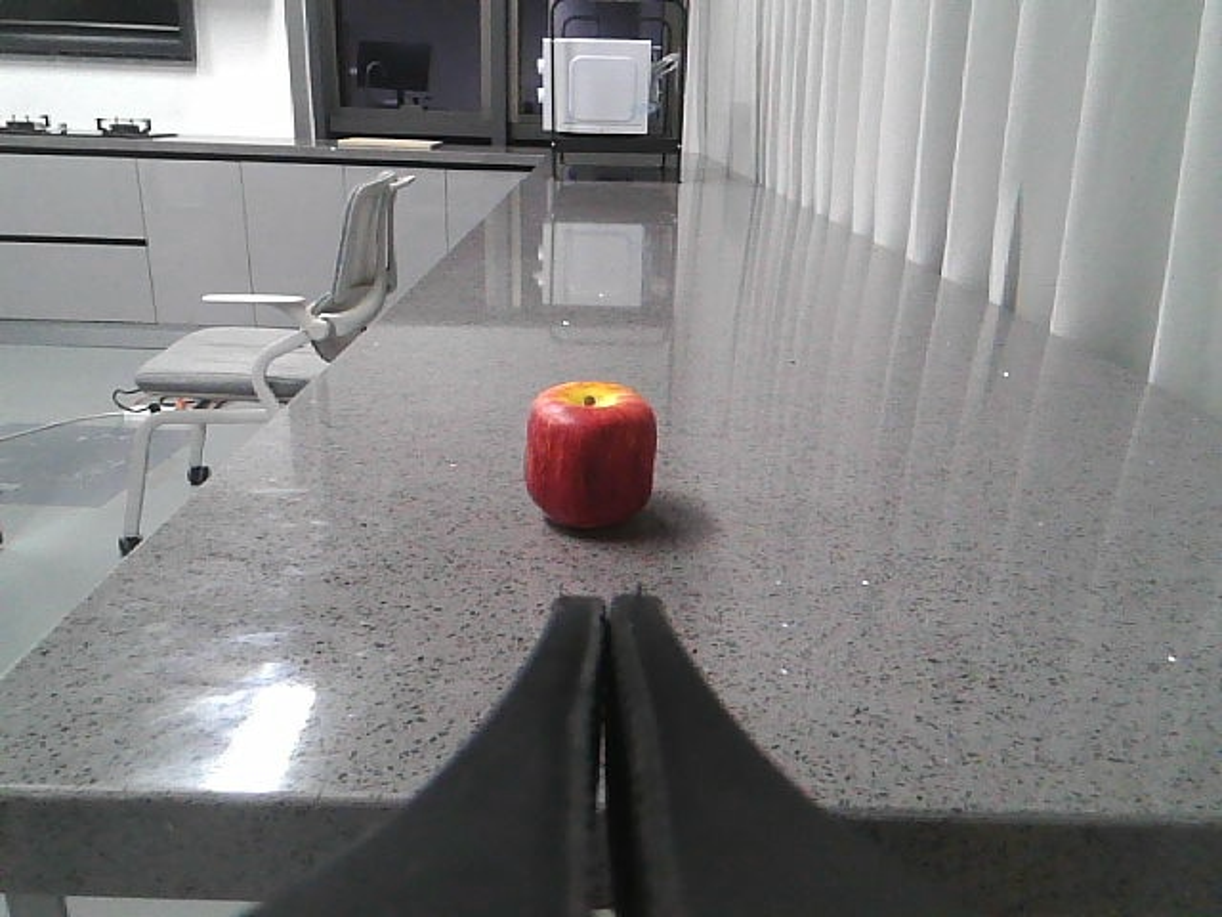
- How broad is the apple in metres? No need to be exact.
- 0.06 metres
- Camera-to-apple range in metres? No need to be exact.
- 0.45 metres
